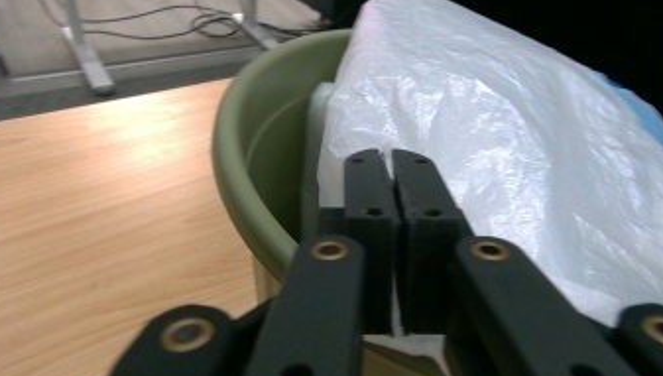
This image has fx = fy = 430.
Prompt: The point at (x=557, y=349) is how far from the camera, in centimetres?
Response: 4.9

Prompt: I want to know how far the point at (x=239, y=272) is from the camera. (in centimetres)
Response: 35.0

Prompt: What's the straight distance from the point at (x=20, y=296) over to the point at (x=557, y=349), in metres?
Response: 0.364

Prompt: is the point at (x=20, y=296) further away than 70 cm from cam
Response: No

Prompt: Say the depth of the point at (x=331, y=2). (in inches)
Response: 76.4

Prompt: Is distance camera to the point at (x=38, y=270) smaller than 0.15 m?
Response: No

